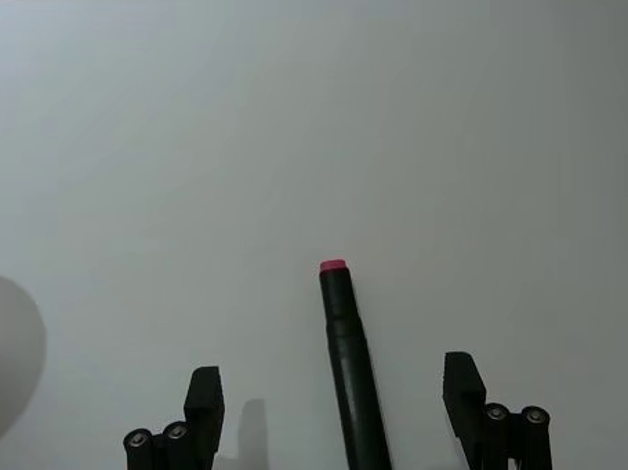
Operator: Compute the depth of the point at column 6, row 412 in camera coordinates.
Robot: 9.6 inches
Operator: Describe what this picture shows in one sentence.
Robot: A black pen with a pinkish-red tip lies on a plain pale surface between the two black fingers of a gripper.
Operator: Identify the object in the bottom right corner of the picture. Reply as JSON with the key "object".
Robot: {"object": "black gripper finger"}
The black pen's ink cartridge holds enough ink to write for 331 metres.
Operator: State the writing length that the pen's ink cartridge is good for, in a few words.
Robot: 331 metres
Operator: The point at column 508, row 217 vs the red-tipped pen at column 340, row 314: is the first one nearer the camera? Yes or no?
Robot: no
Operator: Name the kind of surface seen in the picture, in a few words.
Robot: A plain, pale grey-white surface
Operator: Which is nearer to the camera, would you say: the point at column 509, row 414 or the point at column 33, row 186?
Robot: the point at column 509, row 414
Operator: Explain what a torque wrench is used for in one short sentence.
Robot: It tightens bolts or nuts to a specific torque.
